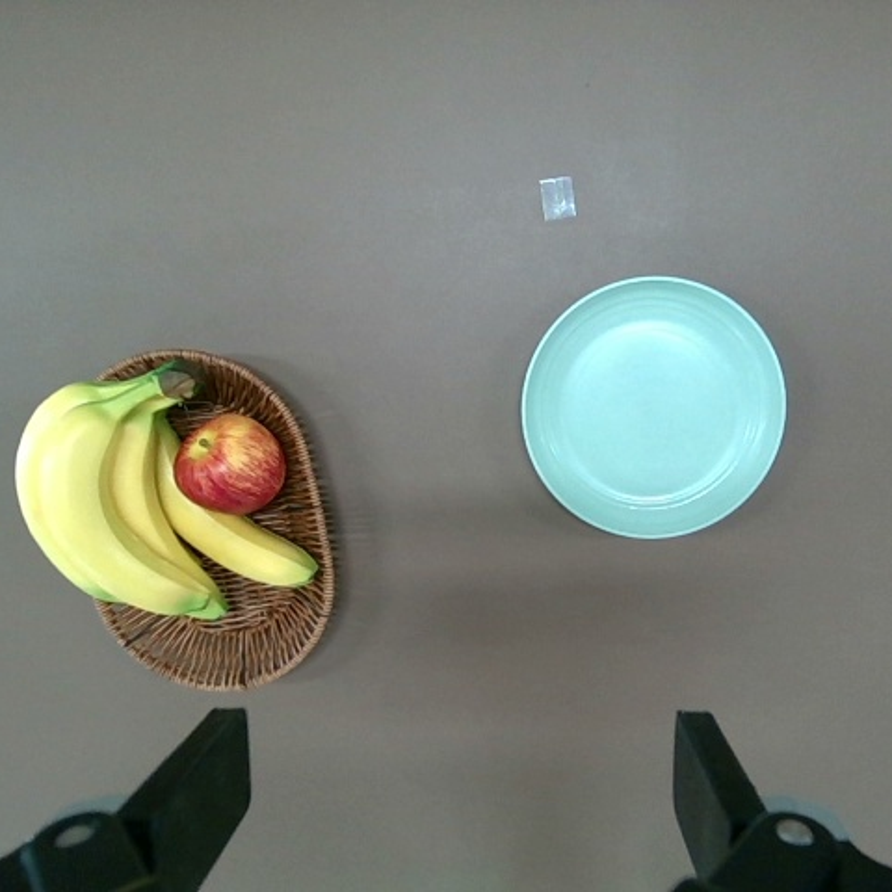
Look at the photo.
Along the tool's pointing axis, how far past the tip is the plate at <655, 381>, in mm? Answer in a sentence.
It's 401 millimetres.
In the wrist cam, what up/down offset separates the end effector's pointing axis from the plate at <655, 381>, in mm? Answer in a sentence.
Nudge it 83 millimetres up.
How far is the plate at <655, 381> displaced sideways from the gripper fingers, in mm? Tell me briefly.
Should be 122 millimetres right.
